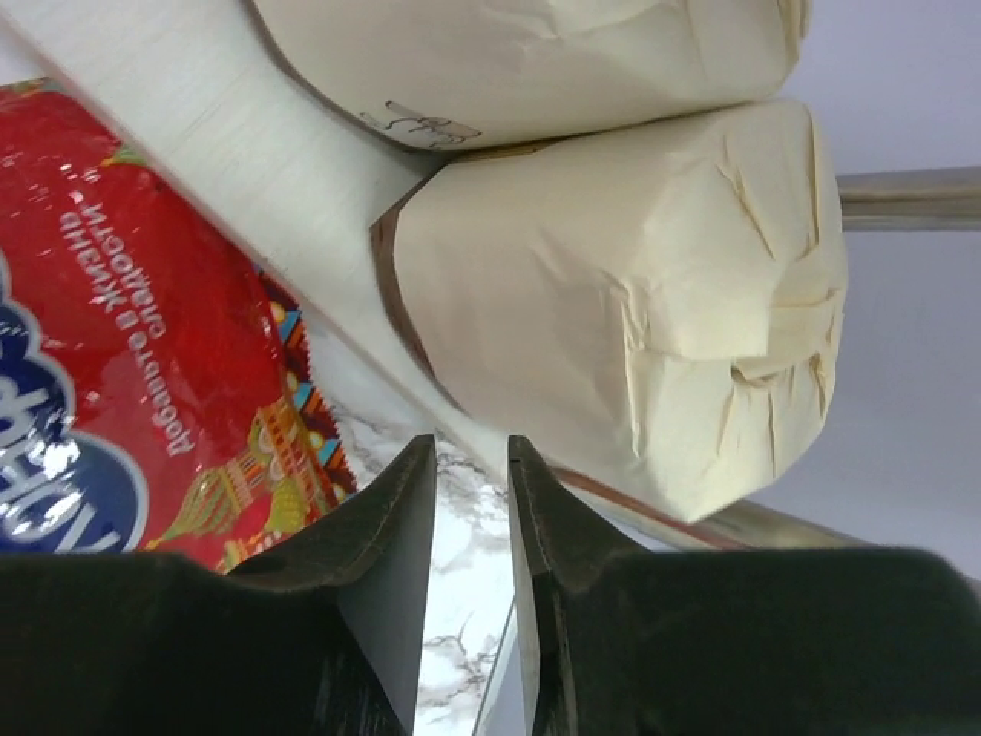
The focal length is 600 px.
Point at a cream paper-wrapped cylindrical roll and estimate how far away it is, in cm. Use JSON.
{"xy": [624, 295], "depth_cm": 12.5}
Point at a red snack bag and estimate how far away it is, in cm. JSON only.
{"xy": [155, 433], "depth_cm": 18.0}
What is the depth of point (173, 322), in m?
0.181
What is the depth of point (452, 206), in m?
0.165
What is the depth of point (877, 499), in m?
0.302
